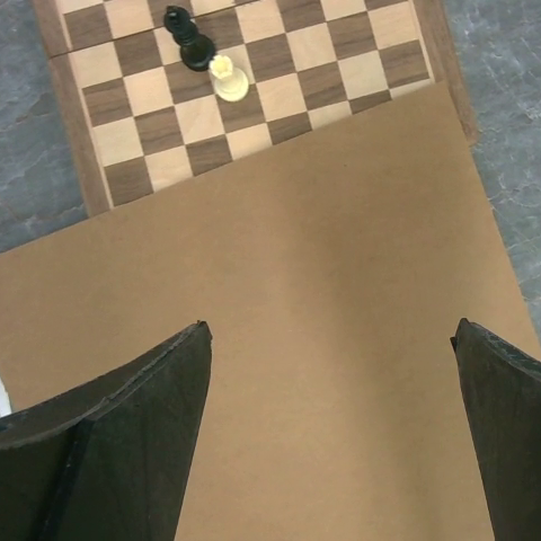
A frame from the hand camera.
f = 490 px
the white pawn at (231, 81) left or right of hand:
Left
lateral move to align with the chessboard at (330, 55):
Left 0.4 cm
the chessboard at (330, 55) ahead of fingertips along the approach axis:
26.6 cm
